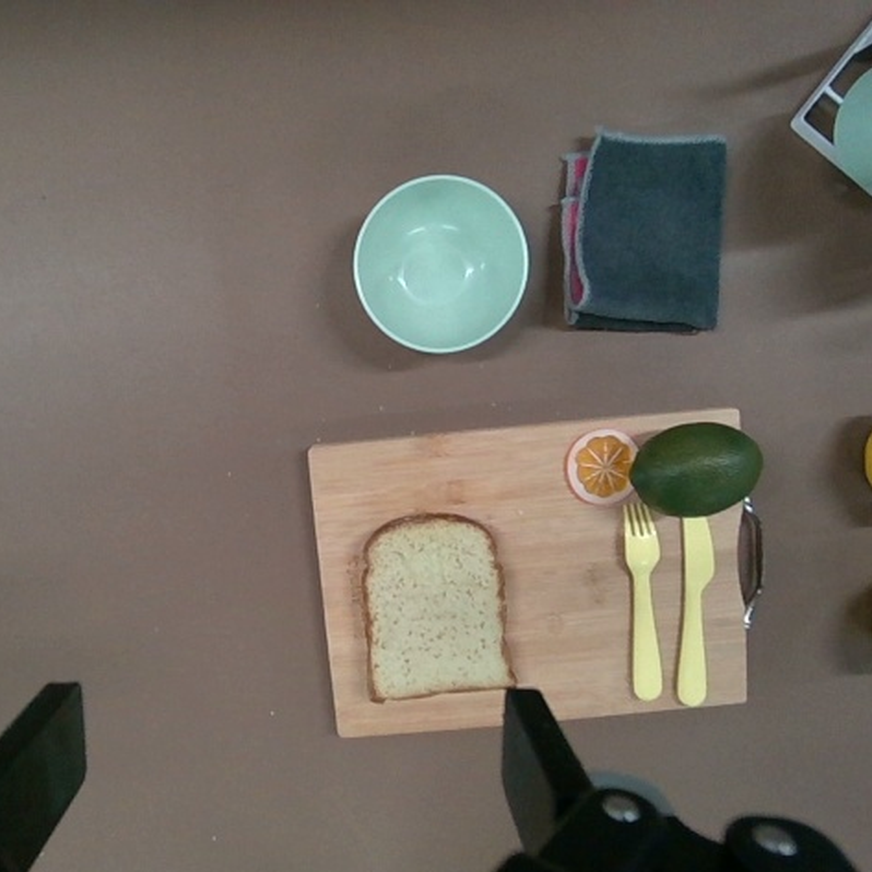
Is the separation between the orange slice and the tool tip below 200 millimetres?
No.
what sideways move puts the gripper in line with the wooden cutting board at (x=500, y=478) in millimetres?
Right by 131 millimetres.
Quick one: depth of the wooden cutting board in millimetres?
546 millimetres.
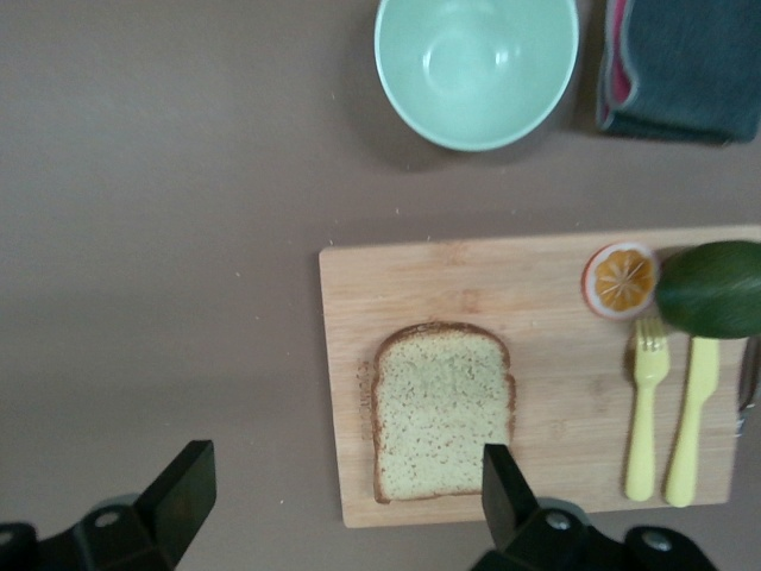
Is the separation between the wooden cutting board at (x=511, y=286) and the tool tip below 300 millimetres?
Yes.
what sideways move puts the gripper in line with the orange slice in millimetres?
Right by 187 millimetres.
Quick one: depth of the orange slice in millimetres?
338 millimetres.
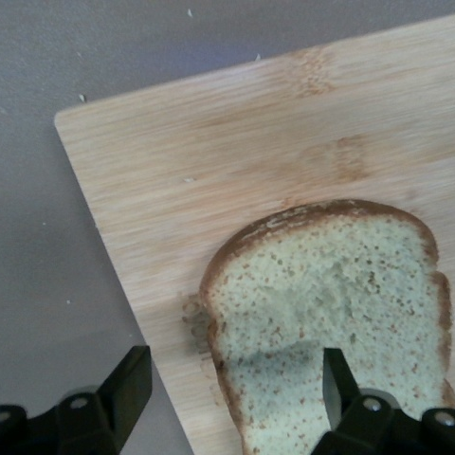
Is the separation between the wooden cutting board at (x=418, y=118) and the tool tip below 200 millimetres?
Yes.
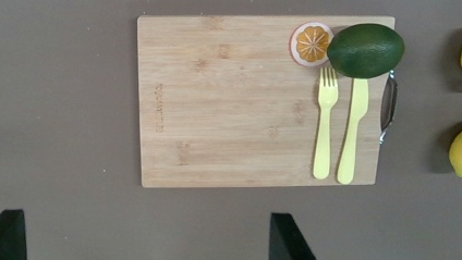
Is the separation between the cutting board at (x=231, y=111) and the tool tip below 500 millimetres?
Yes.
